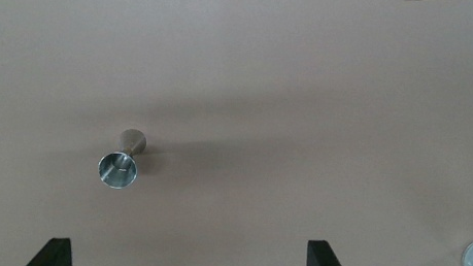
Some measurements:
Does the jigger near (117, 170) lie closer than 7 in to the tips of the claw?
no
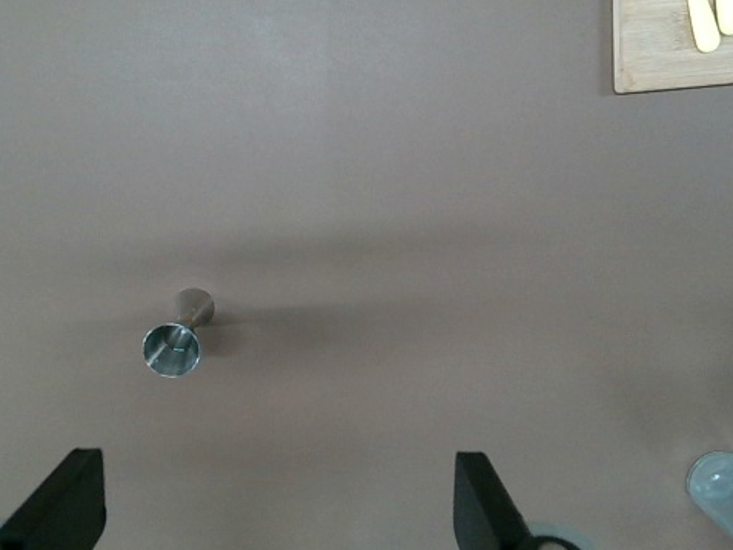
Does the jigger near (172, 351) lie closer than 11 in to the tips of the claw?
no
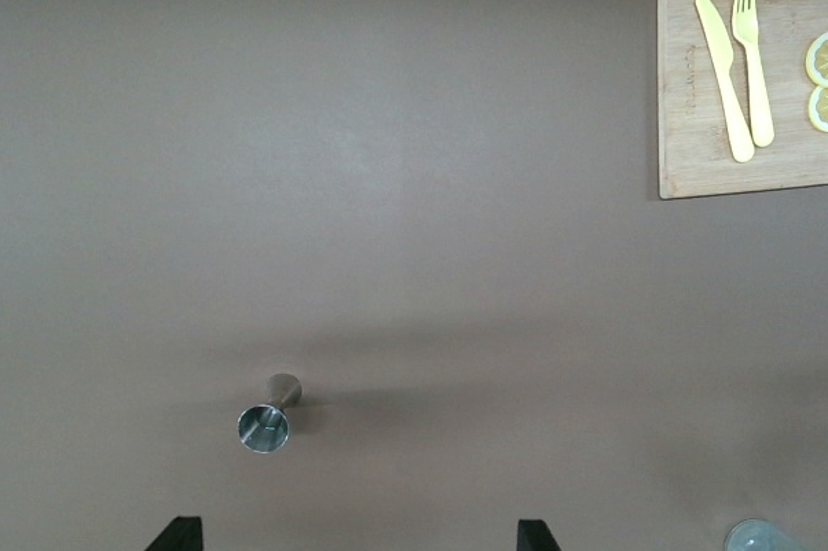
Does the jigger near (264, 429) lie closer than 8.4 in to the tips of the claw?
no
